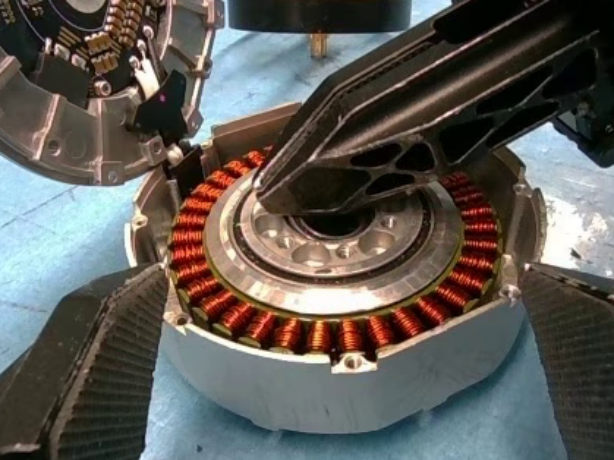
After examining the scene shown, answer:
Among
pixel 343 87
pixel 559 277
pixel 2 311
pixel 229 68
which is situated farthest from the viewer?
pixel 229 68

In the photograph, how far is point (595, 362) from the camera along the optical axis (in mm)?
79

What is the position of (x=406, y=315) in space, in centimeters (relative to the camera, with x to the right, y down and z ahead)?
(1.9, 1.7, 11.3)

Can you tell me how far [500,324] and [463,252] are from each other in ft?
0.064

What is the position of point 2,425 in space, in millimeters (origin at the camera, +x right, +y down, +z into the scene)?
(-32, 21, 59)

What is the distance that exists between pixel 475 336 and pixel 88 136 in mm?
90

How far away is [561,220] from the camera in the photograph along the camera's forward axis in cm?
17.6

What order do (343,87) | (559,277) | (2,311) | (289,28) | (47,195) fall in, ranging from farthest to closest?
(289,28), (47,195), (2,311), (343,87), (559,277)

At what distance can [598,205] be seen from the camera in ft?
0.595

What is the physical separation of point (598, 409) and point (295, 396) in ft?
0.165

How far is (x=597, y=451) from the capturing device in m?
0.079

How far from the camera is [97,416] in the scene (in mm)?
70

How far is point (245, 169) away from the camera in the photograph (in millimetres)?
154

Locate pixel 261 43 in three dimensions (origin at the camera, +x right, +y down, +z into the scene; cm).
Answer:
(-2.4, -9.6, 29.6)

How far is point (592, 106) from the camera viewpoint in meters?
0.116

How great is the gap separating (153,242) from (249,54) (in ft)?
0.564

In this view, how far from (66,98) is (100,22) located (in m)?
0.023

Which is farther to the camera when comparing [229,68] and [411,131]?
[229,68]

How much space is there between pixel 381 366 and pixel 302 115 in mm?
59

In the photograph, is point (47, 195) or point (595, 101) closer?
point (595, 101)

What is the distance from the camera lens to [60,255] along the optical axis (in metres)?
0.175

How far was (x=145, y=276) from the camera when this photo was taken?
97 millimetres

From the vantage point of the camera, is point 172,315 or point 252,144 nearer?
point 172,315
